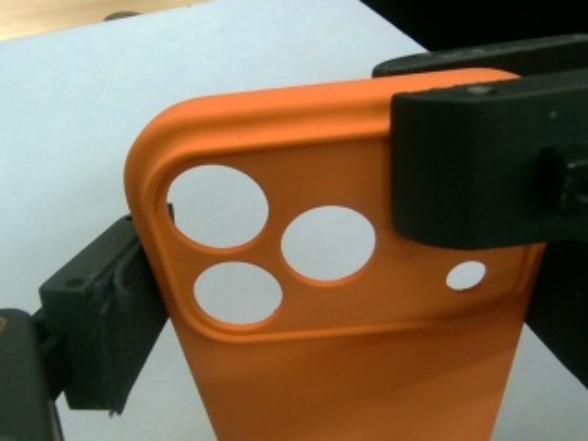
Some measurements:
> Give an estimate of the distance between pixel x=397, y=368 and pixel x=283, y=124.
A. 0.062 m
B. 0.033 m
A
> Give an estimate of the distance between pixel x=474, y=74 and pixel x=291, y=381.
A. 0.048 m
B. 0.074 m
B
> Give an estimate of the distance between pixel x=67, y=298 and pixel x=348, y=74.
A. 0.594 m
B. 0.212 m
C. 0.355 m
C
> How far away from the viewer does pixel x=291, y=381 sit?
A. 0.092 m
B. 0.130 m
A
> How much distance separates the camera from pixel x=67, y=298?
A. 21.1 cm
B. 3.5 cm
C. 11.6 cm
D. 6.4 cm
D
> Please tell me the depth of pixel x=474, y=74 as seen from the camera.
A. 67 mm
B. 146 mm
A
